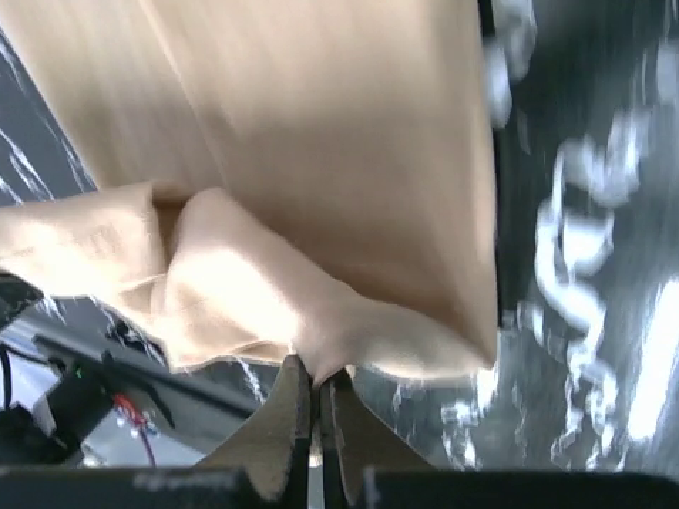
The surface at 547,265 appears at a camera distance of 19.7 cm.
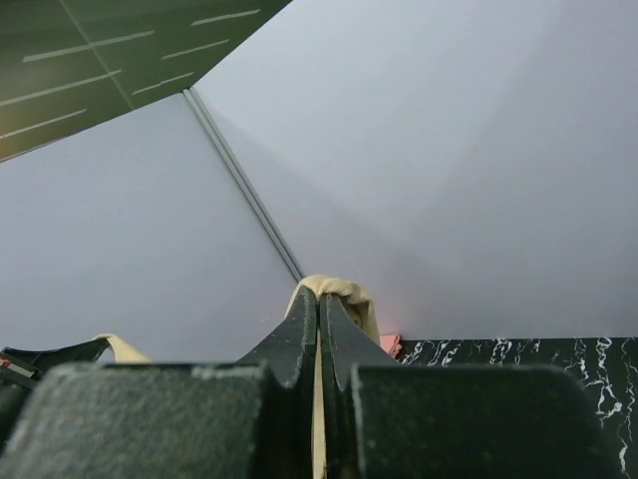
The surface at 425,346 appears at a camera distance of 111.9 cm.
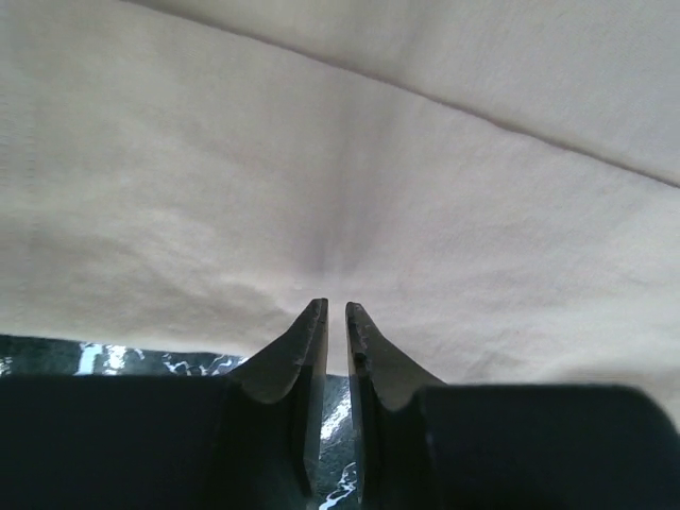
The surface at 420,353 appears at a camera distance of 20.0 cm.
